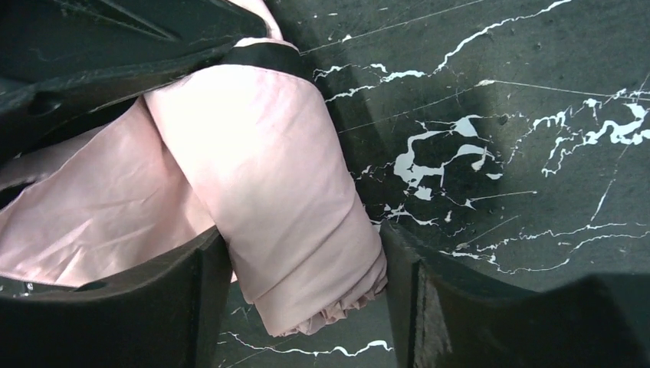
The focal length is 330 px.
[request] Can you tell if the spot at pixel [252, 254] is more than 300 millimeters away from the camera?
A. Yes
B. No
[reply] B. No
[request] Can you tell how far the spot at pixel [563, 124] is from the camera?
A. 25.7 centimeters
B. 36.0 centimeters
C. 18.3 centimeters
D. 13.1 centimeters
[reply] D. 13.1 centimeters
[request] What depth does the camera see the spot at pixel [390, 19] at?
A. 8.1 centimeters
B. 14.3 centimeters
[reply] B. 14.3 centimeters
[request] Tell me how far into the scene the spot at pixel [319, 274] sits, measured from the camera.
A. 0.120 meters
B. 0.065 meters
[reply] A. 0.120 meters
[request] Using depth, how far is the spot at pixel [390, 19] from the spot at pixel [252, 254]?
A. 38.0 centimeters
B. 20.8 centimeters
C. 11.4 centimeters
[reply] C. 11.4 centimeters
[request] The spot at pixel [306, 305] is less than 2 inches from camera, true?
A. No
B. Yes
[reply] A. No
